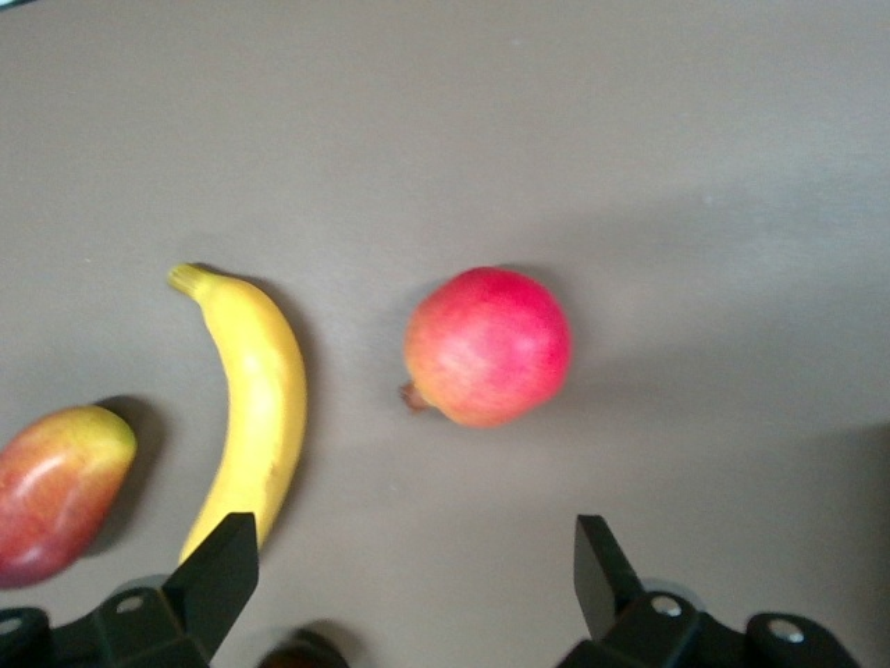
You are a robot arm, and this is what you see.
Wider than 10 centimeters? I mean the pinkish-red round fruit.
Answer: no
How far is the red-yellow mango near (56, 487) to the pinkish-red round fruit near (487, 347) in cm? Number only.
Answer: 24.0
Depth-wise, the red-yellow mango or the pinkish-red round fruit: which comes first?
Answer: pinkish-red round fruit
